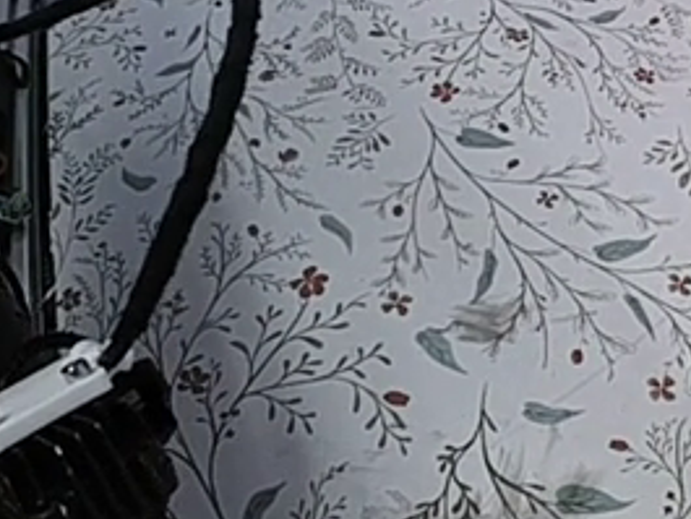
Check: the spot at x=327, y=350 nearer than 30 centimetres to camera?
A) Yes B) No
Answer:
B
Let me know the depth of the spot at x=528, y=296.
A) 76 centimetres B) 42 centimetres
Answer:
B
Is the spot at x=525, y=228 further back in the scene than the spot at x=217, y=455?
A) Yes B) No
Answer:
A
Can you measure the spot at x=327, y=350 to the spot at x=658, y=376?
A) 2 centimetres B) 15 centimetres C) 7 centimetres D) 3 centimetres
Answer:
B
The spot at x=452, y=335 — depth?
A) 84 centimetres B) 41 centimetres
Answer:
B
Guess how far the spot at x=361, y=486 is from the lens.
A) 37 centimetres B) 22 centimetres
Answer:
A
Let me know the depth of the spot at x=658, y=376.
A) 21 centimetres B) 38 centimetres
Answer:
B
